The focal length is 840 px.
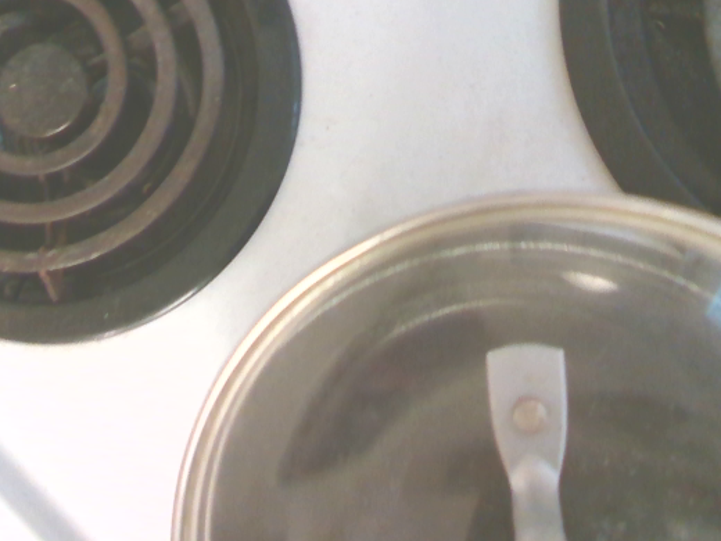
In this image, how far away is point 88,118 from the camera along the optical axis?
0.304 meters

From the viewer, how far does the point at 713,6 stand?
277 millimetres

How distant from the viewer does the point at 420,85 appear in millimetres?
296

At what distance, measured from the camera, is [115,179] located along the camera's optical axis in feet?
0.973

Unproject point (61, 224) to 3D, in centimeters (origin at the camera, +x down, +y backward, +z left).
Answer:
(-1.7, -30.0, 10.7)

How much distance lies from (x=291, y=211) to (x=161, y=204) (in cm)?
4.6

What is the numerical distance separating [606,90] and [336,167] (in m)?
0.094

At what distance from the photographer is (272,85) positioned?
0.981ft

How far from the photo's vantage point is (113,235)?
29.5 centimetres

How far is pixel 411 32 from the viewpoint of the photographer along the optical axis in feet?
0.978

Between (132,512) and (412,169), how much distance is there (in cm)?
15.5

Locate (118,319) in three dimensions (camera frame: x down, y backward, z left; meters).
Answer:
(0.018, -0.299, 0.086)

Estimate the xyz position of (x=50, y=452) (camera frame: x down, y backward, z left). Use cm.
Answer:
(6.5, -30.2, 11.1)

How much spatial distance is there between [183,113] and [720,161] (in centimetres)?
18.2

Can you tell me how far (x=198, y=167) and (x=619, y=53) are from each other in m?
0.147

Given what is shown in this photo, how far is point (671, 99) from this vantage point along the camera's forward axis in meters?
0.280

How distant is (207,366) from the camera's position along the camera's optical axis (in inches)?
11.70

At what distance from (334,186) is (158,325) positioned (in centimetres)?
8.0
